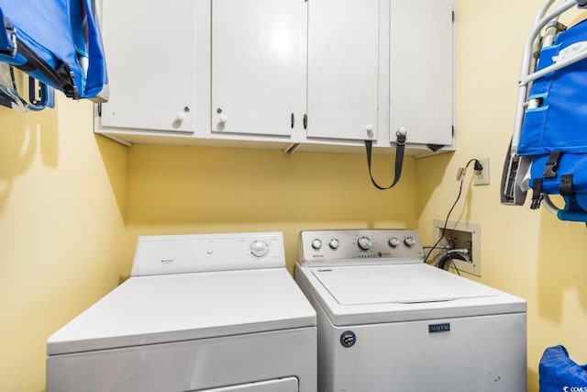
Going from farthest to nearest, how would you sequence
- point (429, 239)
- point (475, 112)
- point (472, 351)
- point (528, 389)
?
1. point (429, 239)
2. point (475, 112)
3. point (528, 389)
4. point (472, 351)

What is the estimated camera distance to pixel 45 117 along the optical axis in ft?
2.84

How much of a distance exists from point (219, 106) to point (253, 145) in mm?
337

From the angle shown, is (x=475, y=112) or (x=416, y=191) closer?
(x=475, y=112)

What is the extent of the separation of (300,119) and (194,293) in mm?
891

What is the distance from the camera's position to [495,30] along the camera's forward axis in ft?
4.14

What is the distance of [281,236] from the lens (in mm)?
1410

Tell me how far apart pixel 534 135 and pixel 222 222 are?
142 cm

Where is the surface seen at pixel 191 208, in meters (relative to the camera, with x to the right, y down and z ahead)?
(-0.58, 0.07, 1.55)

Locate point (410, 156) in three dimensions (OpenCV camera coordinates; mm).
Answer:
(794, -268, 1845)

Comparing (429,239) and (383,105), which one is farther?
(429,239)

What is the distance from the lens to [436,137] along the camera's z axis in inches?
57.4

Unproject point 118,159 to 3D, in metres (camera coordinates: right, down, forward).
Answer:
(-0.89, -0.19, 1.39)

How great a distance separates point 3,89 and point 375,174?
1.71 m

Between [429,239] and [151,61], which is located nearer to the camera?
[151,61]

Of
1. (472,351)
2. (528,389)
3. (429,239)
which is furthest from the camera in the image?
(429,239)

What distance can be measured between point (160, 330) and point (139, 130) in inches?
33.8

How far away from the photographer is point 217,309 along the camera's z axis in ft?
2.78

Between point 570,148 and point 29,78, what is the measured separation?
1486mm

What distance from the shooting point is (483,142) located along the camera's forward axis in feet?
4.34

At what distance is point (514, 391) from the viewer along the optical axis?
3.01 ft

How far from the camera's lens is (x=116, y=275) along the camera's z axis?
1.39m

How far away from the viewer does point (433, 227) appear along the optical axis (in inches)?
66.0
